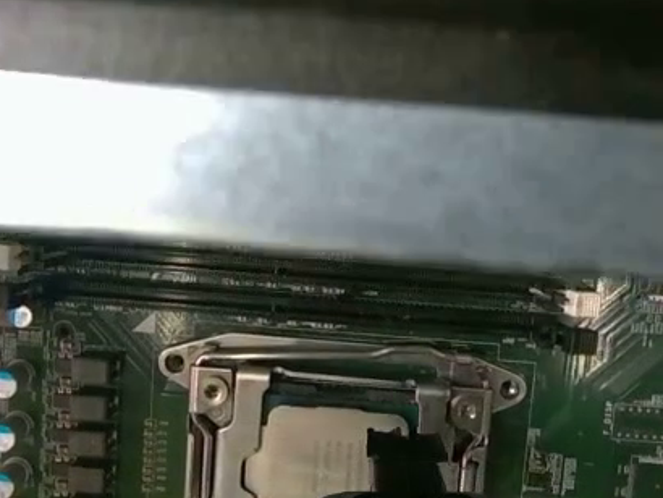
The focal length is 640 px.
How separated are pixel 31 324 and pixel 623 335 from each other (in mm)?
168

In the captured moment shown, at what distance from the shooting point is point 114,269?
0.184m

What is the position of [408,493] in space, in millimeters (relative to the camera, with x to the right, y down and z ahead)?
(15, 48, 127)

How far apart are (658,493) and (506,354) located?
0.062 m

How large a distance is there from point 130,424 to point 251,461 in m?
0.038

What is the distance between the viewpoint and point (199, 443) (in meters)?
0.185

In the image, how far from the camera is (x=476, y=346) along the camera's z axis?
0.594 ft

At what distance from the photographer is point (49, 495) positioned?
7.63 inches

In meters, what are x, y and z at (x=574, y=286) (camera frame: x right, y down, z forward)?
(0.068, 0.011, 0.175)

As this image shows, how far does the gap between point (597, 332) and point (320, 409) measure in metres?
0.081

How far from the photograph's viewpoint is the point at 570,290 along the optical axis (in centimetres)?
17.5

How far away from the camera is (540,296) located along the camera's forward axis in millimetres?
176

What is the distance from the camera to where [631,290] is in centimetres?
17.7

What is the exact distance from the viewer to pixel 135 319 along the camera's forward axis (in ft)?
0.610

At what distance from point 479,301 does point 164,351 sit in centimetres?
9.0

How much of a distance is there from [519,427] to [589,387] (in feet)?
0.076

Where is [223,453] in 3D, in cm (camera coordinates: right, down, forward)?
(-3.0, 5.7, 18.3)

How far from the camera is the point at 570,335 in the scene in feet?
0.584
